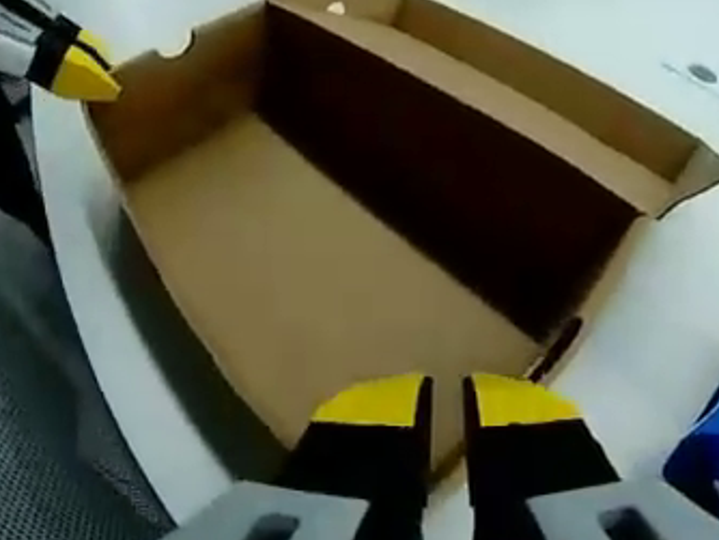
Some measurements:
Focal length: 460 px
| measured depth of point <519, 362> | 21.7 cm |
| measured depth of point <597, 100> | 28.2 cm |
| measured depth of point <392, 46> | 33.4 cm |
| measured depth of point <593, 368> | 21.1 cm |
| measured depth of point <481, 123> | 19.9 cm |
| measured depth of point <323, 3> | 32.2 cm |
